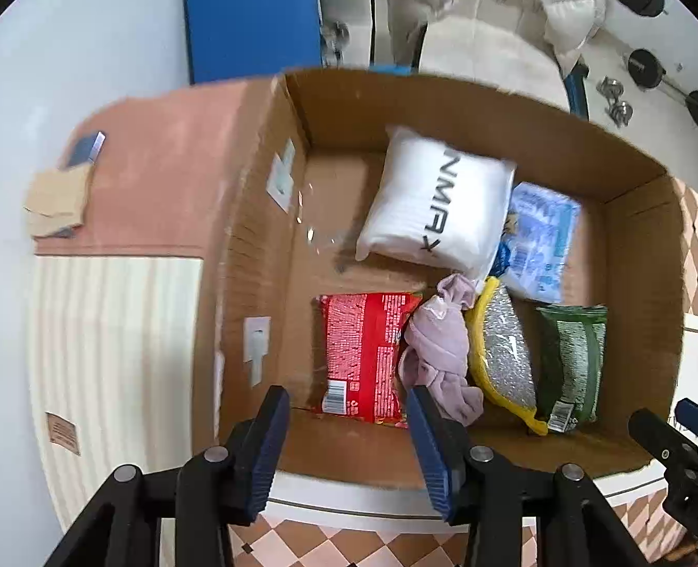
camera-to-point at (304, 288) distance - 27 cm
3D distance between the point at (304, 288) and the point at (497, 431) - 21 cm
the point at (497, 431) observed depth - 23 cm
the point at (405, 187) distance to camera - 22 cm
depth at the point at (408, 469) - 16 cm
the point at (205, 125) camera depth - 30 cm
